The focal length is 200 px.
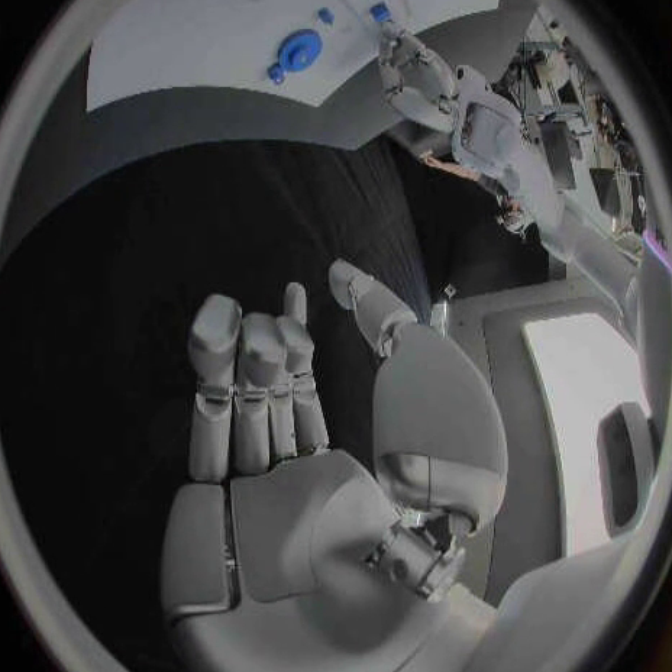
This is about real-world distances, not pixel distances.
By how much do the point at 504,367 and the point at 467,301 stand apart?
1.285 m

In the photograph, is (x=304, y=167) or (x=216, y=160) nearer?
(x=216, y=160)

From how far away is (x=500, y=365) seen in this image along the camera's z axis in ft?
6.009

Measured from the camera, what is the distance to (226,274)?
28.3 cm

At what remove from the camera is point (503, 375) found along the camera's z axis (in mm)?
1743

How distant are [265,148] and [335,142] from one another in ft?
0.947

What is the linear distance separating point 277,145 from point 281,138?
0.017 m

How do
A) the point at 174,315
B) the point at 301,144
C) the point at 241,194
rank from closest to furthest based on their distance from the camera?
the point at 174,315 → the point at 241,194 → the point at 301,144

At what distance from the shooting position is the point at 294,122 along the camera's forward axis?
0.317m

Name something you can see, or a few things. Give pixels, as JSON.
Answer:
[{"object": "knob", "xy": [299, 52]}]

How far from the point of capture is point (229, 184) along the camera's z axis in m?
0.272

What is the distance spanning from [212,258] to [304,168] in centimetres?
34.3

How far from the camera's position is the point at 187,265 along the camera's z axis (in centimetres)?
22.4

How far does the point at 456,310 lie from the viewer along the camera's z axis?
9.369 feet

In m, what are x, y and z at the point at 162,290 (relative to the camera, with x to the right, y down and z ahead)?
(-0.229, -0.050, 0.195)

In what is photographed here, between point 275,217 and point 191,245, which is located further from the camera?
point 275,217

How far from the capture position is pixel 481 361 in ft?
6.705

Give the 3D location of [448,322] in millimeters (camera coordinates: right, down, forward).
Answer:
(1790, -179, 2822)
